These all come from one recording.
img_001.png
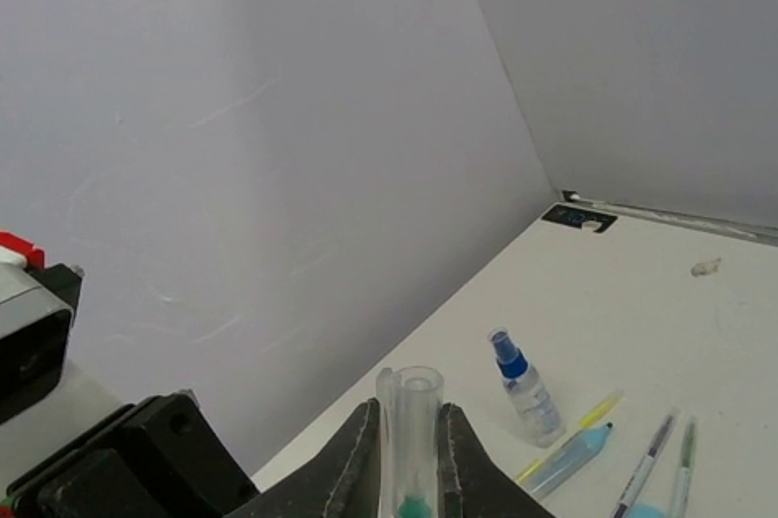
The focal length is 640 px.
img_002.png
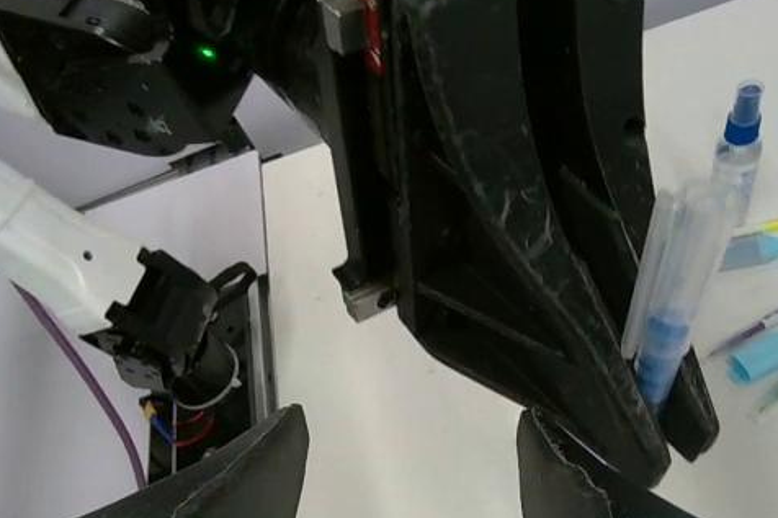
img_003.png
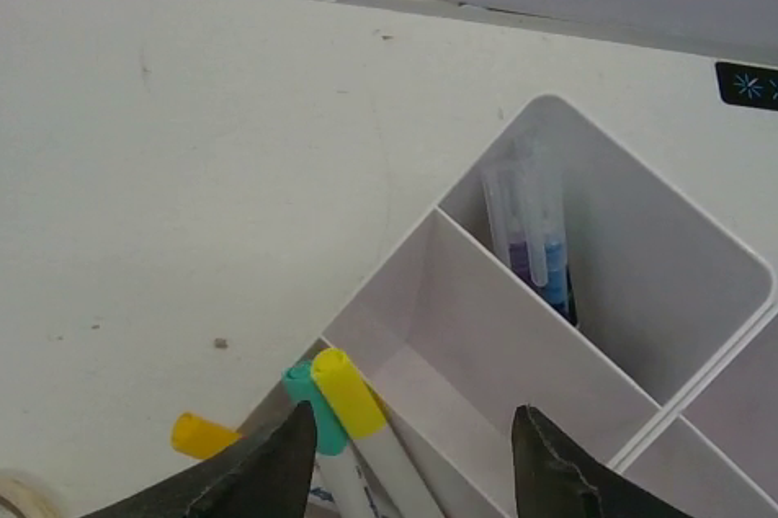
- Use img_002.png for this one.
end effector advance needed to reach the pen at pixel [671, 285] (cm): 1
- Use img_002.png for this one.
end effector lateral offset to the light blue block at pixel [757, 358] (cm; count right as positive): 23
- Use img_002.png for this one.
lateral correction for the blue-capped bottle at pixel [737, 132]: right
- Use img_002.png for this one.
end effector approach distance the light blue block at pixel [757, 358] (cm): 20
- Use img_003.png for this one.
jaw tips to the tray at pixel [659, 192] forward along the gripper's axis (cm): 8
